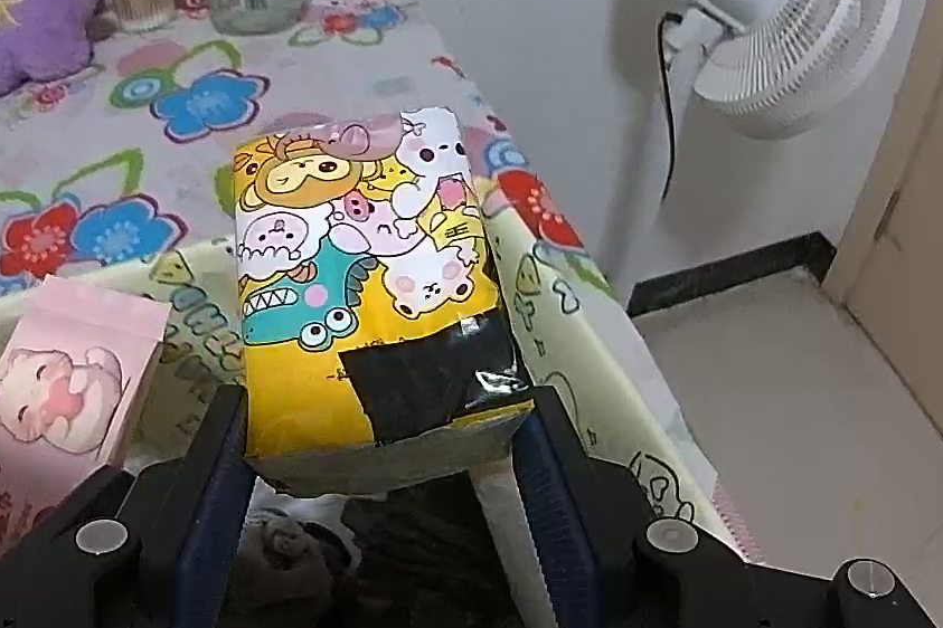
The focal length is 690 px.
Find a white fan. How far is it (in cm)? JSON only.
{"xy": [791, 11], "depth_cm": 55.2}
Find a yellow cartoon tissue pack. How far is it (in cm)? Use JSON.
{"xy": [380, 364], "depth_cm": 11.5}
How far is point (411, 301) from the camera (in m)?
0.123
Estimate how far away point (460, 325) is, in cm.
11.9
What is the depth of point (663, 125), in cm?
91.0
